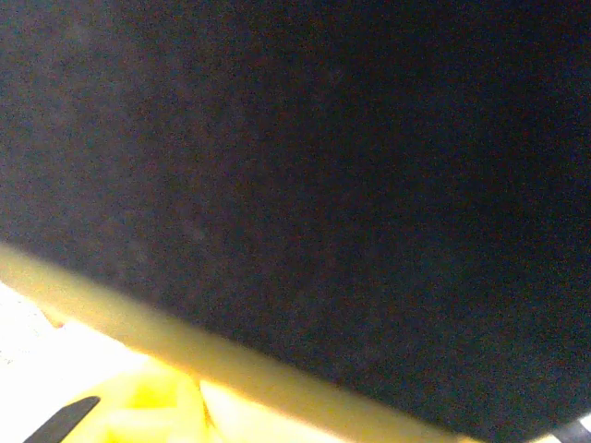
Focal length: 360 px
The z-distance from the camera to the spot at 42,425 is 55 mm.
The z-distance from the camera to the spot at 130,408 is 61 mm.
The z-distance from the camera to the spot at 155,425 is 57 mm.
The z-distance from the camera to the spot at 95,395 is 63 mm.
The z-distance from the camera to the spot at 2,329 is 300 mm.
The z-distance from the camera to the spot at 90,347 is 281 mm.
